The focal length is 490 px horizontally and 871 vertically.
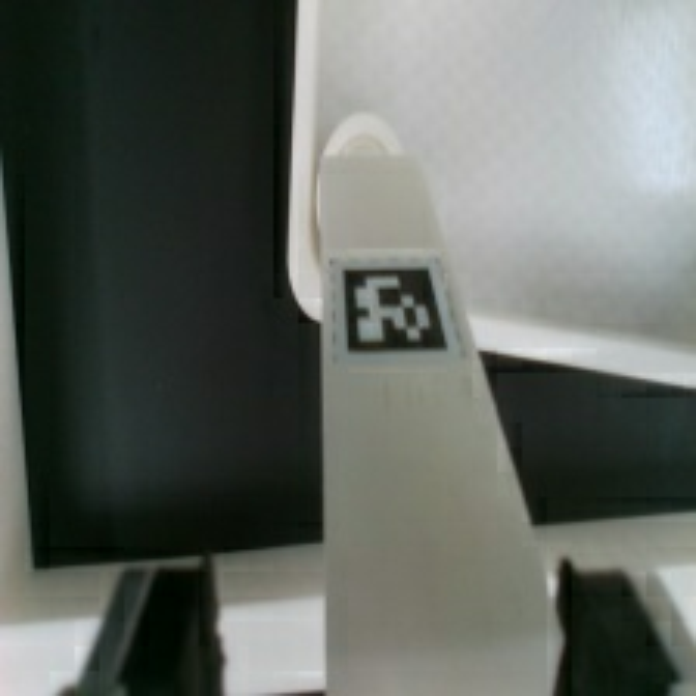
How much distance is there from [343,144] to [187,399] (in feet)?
0.30

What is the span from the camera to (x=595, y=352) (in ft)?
0.57

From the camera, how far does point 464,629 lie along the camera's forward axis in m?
0.07

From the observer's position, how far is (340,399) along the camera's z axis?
0.09 m

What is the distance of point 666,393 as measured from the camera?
0.21 m

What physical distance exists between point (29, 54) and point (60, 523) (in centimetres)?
10.8

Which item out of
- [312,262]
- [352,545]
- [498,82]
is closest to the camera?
[352,545]

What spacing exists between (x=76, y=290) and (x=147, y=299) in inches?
1.13

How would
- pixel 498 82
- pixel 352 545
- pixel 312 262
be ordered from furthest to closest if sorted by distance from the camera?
pixel 498 82
pixel 312 262
pixel 352 545

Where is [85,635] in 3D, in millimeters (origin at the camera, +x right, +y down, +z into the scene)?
(-98, 60, 180)

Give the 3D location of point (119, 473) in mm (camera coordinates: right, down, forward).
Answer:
(-98, 31, 207)

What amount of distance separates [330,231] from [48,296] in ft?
0.47

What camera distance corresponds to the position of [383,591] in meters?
0.07

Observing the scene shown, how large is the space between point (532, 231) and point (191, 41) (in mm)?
142

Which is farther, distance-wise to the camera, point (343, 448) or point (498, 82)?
point (498, 82)

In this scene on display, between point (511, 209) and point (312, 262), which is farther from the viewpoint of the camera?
point (511, 209)

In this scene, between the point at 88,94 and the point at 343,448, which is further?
the point at 88,94

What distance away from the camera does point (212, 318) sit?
0.20 m

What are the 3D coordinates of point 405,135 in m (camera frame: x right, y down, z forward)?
(0.021, -0.046, 0.194)

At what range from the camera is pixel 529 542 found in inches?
2.84

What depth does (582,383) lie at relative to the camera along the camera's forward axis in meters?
0.21

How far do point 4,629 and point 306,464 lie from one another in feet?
0.38

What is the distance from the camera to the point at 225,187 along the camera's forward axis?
0.20 metres
